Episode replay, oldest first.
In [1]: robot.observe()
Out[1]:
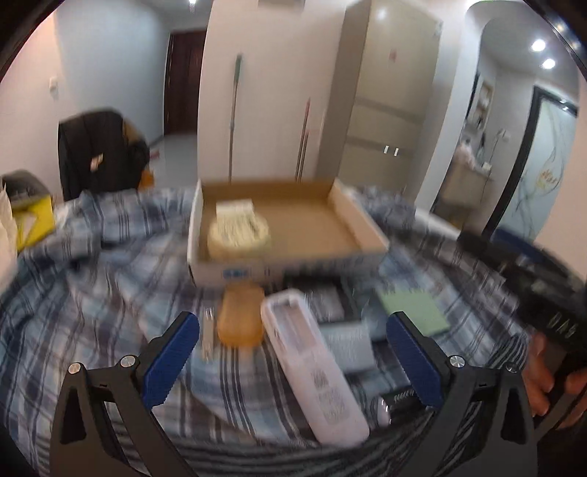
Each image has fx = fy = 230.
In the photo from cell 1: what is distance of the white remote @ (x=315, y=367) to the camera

approx. 5.9 in

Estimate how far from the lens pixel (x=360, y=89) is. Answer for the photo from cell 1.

approx. 38.4 in

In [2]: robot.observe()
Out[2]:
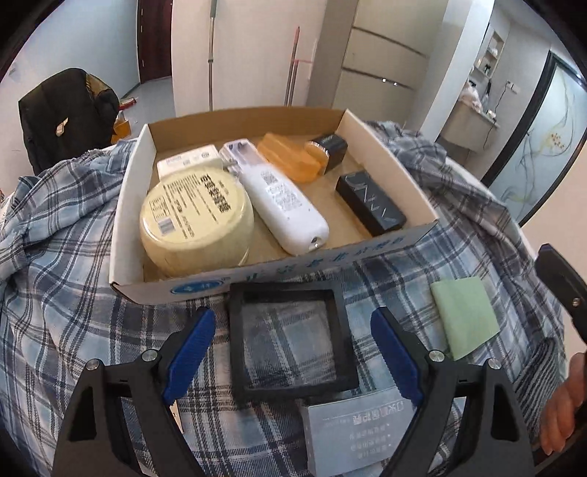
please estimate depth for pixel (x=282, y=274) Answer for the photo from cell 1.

approx. 9.6 in

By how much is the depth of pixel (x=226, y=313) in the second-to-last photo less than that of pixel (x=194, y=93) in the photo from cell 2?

37.2 in

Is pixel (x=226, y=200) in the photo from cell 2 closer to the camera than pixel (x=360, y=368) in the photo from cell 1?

yes

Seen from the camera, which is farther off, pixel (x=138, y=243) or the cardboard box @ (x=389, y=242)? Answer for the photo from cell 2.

the cardboard box @ (x=389, y=242)

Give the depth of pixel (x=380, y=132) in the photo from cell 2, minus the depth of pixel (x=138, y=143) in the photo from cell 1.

-26.6 in

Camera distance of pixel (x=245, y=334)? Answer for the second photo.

approx. 5.1 in

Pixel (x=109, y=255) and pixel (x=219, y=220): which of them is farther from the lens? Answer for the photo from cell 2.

pixel (x=109, y=255)

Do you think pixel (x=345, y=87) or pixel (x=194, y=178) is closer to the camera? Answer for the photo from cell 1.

pixel (x=345, y=87)

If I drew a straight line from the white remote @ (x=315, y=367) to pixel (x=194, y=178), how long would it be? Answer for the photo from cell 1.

approx. 91.2 in

